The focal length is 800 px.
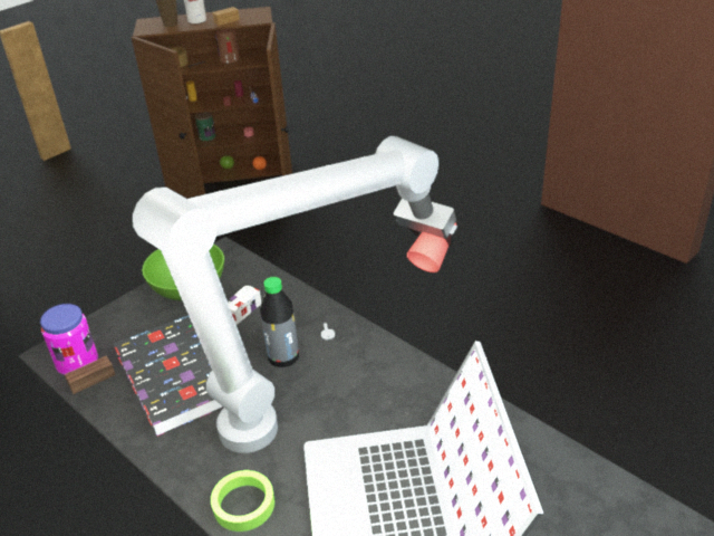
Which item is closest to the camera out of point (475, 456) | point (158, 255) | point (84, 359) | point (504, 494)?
point (504, 494)

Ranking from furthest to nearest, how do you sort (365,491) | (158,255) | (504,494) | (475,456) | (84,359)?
(158,255) → (84,359) → (365,491) → (475,456) → (504,494)

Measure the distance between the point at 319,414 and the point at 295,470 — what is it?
0.125 meters

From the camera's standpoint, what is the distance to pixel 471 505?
117.1 cm

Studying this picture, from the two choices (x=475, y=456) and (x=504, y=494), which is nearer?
(x=504, y=494)

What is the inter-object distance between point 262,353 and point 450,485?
47.7cm

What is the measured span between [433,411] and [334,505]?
0.260 meters

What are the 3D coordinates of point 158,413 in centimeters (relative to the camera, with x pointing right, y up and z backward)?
(-34.5, -25.3, -140.0)

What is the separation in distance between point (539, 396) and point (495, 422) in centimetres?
136.9

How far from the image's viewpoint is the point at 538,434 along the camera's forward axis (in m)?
1.354

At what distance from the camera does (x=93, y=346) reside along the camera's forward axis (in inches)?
60.26

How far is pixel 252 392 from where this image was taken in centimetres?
128.9

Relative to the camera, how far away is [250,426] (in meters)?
1.346

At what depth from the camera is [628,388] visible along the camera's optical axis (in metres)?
2.471

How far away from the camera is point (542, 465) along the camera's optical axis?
1304 mm

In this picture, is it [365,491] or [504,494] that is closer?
[504,494]

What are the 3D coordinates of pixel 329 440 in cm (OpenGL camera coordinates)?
(-4.6, -29.0, -135.2)

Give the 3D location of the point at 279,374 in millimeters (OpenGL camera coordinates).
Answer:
(-145, -199, -1499)

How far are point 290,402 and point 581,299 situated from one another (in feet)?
5.407

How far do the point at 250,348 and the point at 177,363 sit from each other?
14.3 cm

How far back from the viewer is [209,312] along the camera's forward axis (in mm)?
1163

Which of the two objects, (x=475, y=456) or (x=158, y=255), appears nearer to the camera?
(x=475, y=456)

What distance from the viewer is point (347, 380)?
1479 mm
